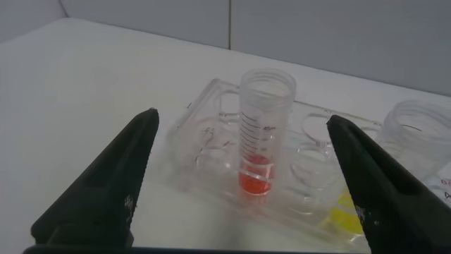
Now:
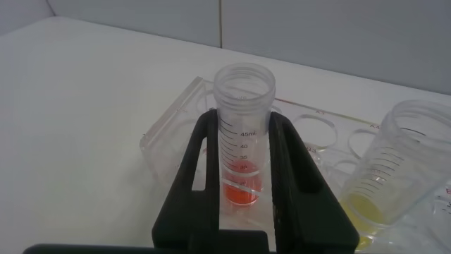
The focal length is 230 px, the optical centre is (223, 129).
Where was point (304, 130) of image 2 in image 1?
[313, 128]
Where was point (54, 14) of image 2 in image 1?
[67, 15]
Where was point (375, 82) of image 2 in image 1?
[378, 83]
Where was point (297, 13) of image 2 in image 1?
[305, 17]
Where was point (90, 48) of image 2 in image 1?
[106, 49]
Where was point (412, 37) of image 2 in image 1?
[413, 41]
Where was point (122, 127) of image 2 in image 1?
hidden
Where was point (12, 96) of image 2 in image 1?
[36, 94]
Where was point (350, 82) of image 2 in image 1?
[354, 83]
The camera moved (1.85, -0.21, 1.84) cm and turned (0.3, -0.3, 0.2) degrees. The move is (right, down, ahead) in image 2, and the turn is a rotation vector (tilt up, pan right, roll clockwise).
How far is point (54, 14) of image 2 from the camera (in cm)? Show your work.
Same point in image 1: (67, 15)
Lens distortion: small
Without the rotation = (67, 15) rotated by (-0.3, 0.3, -0.2) degrees = (69, 17)
Disparity in x = 69 - 54 = 15 px
Pixels from centre = 69 - 223 = -154 px
Depth = (focal length × move right - pixels from centre × move ahead) / disparity = (230 × 1.85 - (-154) × 1.84) / 15 = (425.5 - (-283.36)) / 15 = 708.86 / 15 = 47.3 cm
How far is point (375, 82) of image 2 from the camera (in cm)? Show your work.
Same point in image 1: (378, 83)
Lens distortion: small
Without the rotation = (378, 83) rotated by (-0.3, 0.3, -0.2) degrees = (379, 84)
Disparity in x = 379 - 375 = 4 px, too small to triangulate
Depth ≈ 30.3 cm
